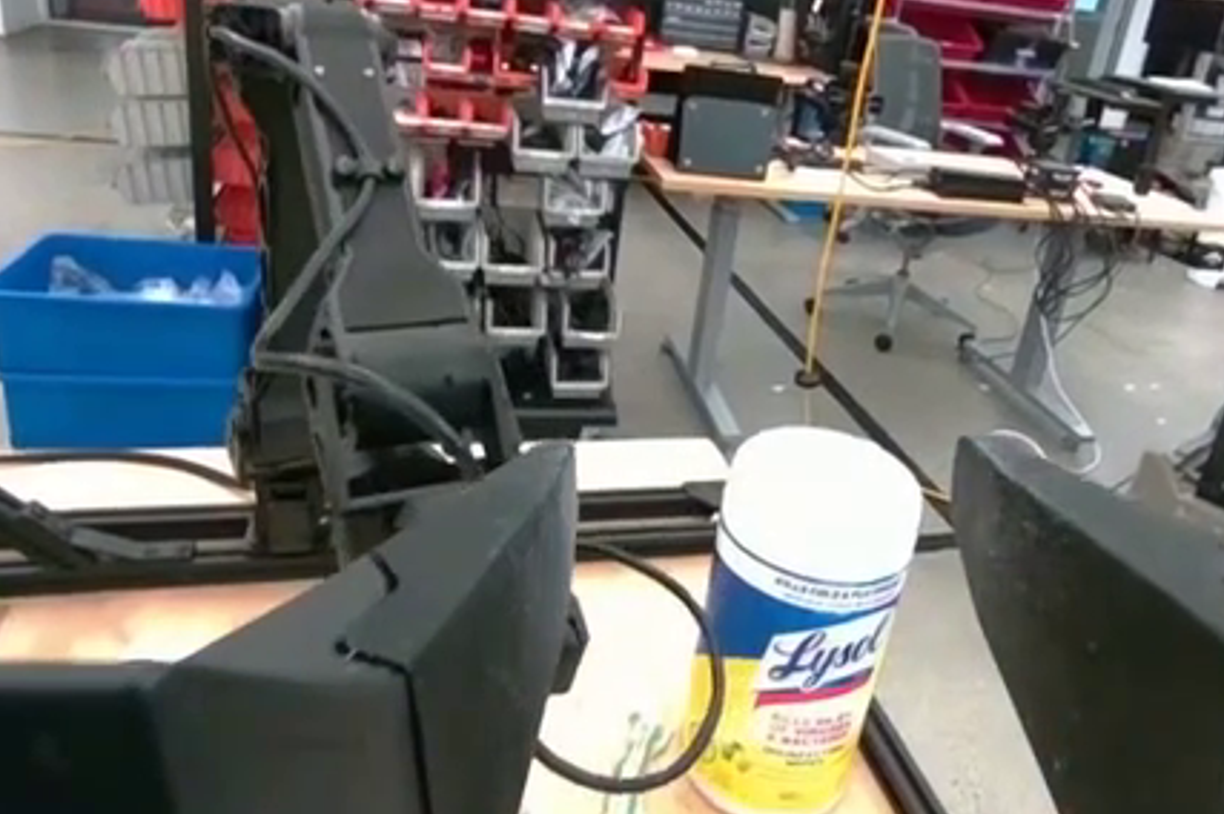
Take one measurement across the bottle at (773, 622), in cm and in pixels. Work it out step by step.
Actual size ~ 9.8 cm
Edges: (705, 605), (883, 650)
Size in pixels = sqrt((883 - 705)**2 + (650 - 605)**2) = 184 px
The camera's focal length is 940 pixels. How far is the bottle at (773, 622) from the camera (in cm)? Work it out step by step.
Distance from the camera = focal length * actual size / size in pixels = 940 * 9.8 / 184 = 50.1 cm
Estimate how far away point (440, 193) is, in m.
2.230
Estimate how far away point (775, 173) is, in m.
2.489
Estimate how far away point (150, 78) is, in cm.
246.6
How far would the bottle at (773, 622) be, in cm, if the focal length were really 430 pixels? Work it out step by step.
Distance from the camera = focal length * actual size / size in pixels = 430 * 9.8 / 184 = 22.9 cm
